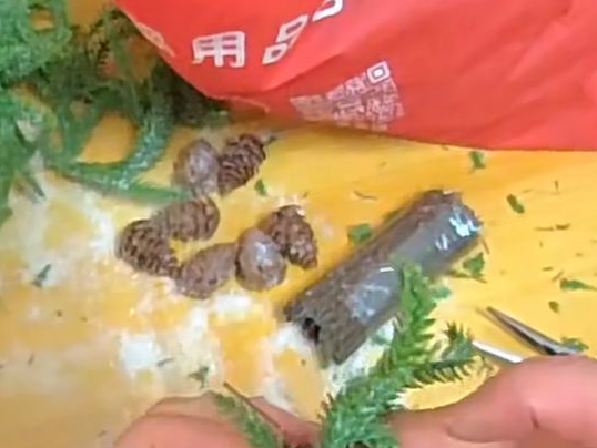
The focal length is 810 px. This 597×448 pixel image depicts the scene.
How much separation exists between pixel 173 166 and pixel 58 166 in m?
0.07

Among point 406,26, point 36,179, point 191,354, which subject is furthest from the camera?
point 36,179

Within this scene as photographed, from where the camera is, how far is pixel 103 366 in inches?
16.10

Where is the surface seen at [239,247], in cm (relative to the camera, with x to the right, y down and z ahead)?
(-3.1, 1.3, 42.9)

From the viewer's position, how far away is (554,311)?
430mm

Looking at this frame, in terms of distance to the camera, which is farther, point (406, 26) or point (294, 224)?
point (294, 224)

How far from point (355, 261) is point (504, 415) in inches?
9.79

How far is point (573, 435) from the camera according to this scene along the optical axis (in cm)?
16.0

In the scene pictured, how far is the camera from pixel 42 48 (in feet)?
1.53

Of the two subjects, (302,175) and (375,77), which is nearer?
(375,77)

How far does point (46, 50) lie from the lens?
1.532 ft

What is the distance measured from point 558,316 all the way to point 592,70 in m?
0.13

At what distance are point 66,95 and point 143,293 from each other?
0.438 ft

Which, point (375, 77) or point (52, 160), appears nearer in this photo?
point (375, 77)

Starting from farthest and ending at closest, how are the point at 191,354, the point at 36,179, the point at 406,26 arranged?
the point at 36,179
the point at 191,354
the point at 406,26

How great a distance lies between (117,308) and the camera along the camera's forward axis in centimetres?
42.4

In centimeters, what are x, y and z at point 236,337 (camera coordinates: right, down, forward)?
(-3.2, 5.8, 41.7)

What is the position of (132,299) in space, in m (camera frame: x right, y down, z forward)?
(-0.087, 0.040, 0.425)

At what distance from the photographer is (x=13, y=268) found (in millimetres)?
433

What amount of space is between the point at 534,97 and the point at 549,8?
0.170ft

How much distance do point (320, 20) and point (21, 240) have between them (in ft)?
0.68

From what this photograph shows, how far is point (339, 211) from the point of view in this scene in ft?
1.49

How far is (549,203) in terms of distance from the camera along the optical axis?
1.508 ft
